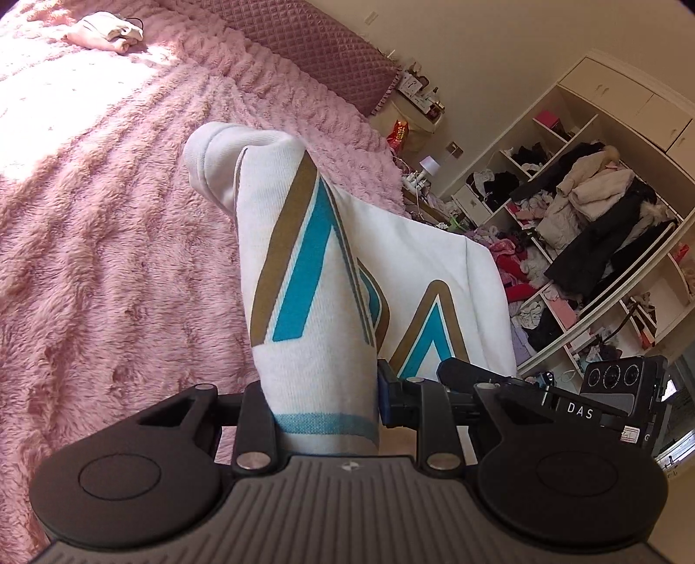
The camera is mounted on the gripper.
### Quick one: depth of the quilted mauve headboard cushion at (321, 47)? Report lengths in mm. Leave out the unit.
1411

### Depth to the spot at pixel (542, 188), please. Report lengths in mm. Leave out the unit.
2089

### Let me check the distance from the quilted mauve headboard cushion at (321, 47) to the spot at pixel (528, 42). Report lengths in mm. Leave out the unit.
1662

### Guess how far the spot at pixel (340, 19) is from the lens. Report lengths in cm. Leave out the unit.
149.3

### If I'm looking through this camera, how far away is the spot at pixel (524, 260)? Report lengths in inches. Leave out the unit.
81.3

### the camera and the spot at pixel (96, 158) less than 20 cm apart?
nope

